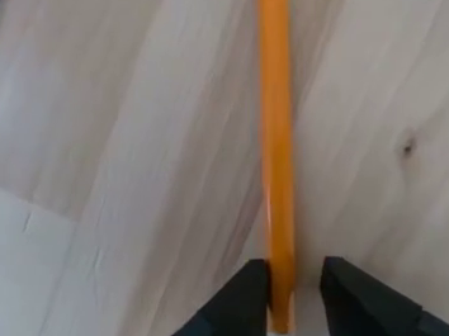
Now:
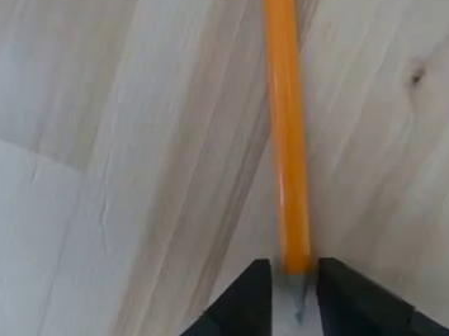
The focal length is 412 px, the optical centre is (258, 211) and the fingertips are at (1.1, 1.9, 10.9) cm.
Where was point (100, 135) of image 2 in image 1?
[96, 186]
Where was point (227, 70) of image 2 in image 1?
[224, 131]
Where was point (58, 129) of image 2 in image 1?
[53, 180]
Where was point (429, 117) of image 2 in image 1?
[422, 183]
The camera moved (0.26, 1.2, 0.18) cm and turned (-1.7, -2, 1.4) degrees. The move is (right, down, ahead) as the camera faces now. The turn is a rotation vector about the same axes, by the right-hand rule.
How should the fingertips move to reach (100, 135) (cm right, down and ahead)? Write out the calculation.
Match in image 1: (96, 186)
Lens distortion: small
Without the rotation = (96, 186) rotated by (1.7, 2, -1.4) degrees = (111, 178)
Parallax in y = 178 - 135 = 43 px
Pixels from centre = 178 - 211 = -33 px
Depth = (focal length * move down - pixels from centre * move ahead) / parallax = (412 * 1.2 - (-33) * 0.18) / 43 = (494.4 - (-5.94)) / 43 = 500.34 / 43 = 11.6 cm
Right of the camera = (x - centre x) * depth / focal length = (100 - 258) * 11.6 / 412 = -4.4 cm
Down from the camera = (y - centre y) * depth / focal length = (135 - 211) * 11.6 / 412 = -2.1 cm
Offset = (right, down, depth) - fingertips = (-4.4, -2.1, 11.6) - (1.1, 1.9, 10.9) = (-5.5, -4.0, 0.7) cm
Between the fingers? no
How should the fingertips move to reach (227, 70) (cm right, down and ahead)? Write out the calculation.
Match in image 1: (224, 131)
Lens distortion: small
Without the rotation = (224, 131) rotated by (1.7, 2, -1.4) degrees = (236, 119)
Parallax in y = 119 - 70 = 49 px
Pixels from centre = 119 - 211 = -92 px
Depth = (focal length * move down - pixels from centre * move ahead) / parallax = (412 * 1.2 - (-92) * 0.18) / 49 = (494.4 - (-16.56)) / 49 = 510.96 / 49 = 10.4 cm
Right of the camera = (x - centre x) * depth / focal length = (227 - 258) * 10.4 / 412 = -0.8 cm
Down from the camera = (y - centre y) * depth / focal length = (70 - 211) * 10.4 / 412 = -3.6 cm
Offset = (right, down, depth) - fingertips = (-0.8, -3.6, 10.4) - (1.1, 1.9, 10.9) = (-1.9, -5.5, -0.5) cm
Between the fingers? no
